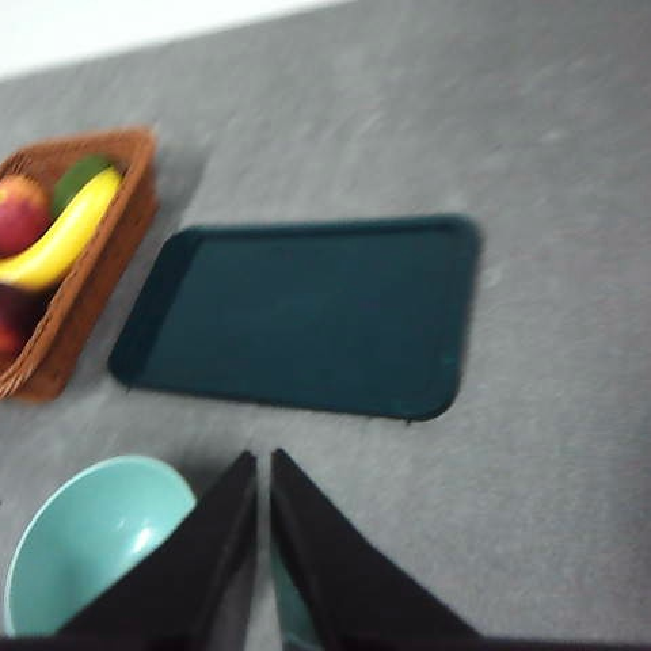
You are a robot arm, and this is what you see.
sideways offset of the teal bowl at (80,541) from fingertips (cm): left: 11
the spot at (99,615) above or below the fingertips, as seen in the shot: below
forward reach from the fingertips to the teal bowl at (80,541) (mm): 200
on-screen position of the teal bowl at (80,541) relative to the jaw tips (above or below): below
